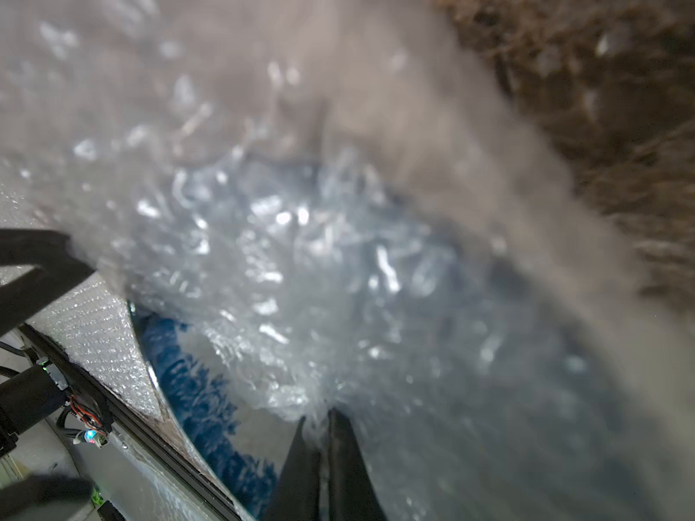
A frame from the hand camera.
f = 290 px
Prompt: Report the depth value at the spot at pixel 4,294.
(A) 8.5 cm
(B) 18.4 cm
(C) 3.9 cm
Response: A

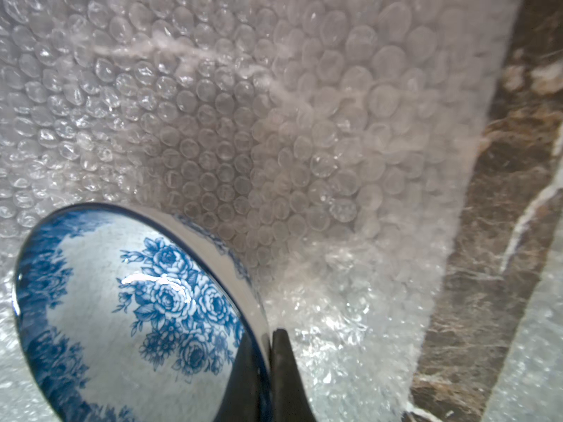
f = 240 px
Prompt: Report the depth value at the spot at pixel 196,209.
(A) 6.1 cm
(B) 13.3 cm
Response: B

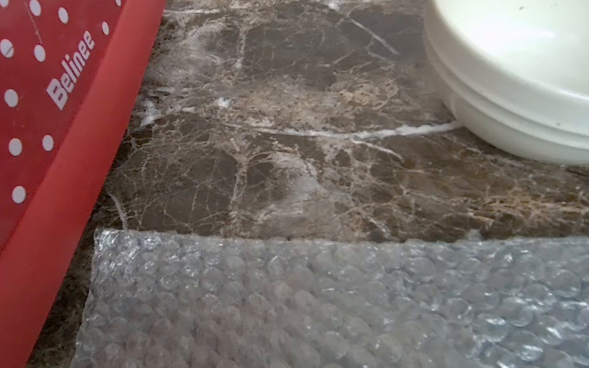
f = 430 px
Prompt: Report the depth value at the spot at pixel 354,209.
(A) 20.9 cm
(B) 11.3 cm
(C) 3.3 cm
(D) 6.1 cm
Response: A

